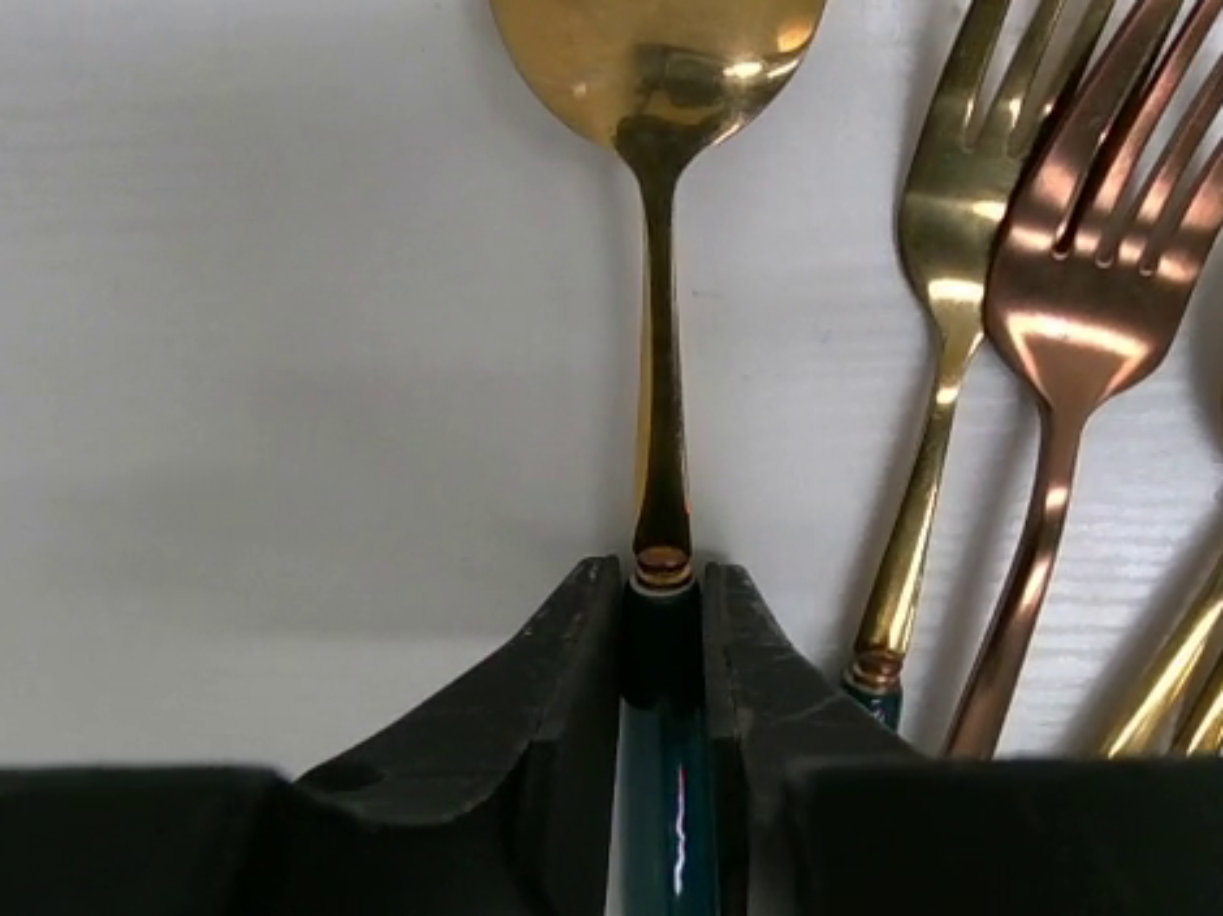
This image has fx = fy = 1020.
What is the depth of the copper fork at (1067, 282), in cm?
13.8
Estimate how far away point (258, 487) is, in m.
0.148
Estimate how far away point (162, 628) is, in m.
0.157
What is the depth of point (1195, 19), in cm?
12.0
